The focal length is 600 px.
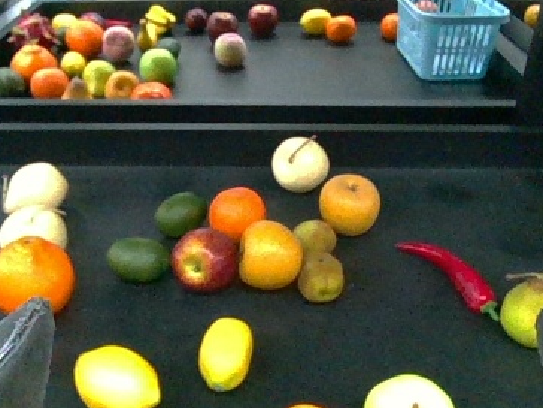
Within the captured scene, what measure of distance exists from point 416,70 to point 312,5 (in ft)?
1.626

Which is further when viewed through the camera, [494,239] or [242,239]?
[494,239]

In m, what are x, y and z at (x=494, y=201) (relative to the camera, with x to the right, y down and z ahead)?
(0.340, -0.005, 0.923)

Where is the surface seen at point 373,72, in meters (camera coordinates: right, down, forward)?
(0.239, -0.309, 1.401)

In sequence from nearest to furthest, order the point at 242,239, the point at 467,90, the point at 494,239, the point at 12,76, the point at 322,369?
the point at 322,369 → the point at 242,239 → the point at 494,239 → the point at 12,76 → the point at 467,90

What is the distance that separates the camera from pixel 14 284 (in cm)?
64.4

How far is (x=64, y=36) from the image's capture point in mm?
1477

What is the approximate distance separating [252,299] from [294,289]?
5.5 centimetres

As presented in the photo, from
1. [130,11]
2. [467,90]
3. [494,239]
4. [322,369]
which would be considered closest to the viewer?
[322,369]

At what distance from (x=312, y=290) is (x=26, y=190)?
0.424m

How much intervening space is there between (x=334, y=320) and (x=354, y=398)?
0.111 m

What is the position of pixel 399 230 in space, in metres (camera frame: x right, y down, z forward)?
(0.180, 0.038, 0.853)

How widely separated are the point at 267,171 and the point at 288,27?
823mm

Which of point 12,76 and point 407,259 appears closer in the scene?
point 407,259

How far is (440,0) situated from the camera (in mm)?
1563

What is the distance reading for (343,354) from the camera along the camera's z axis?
0.659 metres

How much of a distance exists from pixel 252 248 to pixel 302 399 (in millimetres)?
189

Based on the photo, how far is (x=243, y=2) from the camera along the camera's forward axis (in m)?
1.713

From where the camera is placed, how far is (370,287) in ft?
2.462

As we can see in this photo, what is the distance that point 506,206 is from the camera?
0.913m

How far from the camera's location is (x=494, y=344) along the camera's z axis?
673mm

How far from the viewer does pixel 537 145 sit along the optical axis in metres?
1.008

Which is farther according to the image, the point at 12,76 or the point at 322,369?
the point at 12,76
